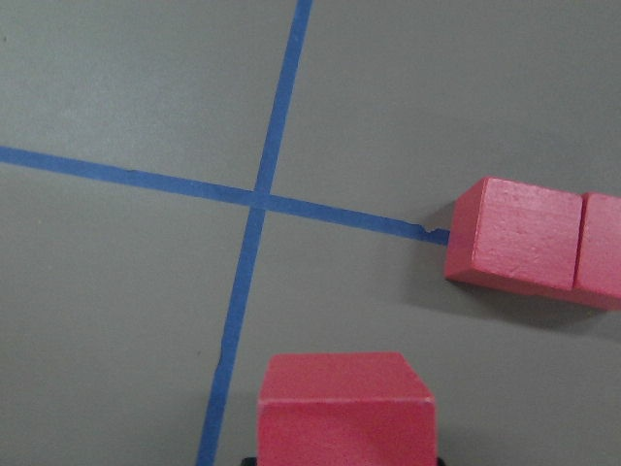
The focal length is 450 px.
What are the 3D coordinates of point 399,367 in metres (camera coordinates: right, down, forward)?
(0.031, 0.047, 0.159)

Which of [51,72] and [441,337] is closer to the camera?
[441,337]

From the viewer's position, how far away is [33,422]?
10.10 inches

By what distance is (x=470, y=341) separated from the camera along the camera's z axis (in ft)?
0.864

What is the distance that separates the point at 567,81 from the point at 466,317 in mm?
166

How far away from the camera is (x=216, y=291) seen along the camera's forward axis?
26.8 cm

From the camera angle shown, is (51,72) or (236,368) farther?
(51,72)

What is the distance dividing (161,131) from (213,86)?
0.044 meters

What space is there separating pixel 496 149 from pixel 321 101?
0.114 meters

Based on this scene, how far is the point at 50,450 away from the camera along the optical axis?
0.835 feet

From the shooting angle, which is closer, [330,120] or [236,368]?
[236,368]

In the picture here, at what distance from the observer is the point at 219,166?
0.279m

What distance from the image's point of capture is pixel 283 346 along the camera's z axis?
0.263 meters

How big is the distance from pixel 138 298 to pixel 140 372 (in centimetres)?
4.2

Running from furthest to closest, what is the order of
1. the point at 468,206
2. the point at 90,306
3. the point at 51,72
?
the point at 51,72 → the point at 90,306 → the point at 468,206

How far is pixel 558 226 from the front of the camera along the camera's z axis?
22.4cm

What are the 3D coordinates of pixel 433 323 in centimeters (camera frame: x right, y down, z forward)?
(7.2, 5.2, 26.5)

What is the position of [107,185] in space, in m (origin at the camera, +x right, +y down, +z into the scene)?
(-0.125, -0.030, 0.277)

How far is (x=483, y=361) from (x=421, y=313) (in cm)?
4.5

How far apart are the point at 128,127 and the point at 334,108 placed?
5.11 inches

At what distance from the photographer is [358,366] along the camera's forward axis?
16.2cm

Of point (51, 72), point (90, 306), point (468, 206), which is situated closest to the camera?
point (468, 206)

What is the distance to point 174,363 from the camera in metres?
0.262
